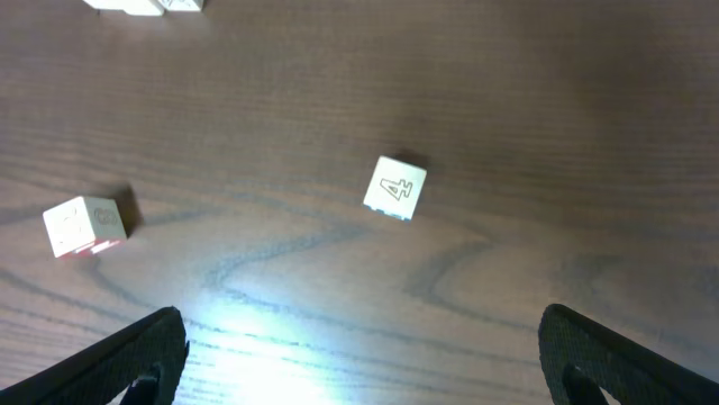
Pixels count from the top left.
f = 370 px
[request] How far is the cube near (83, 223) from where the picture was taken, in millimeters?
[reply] 230 mm
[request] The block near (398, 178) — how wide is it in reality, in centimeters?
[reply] 2.9 cm
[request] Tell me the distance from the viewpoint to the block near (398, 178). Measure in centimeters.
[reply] 21.4 cm
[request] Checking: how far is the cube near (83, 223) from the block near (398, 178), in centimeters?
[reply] 20.0 cm
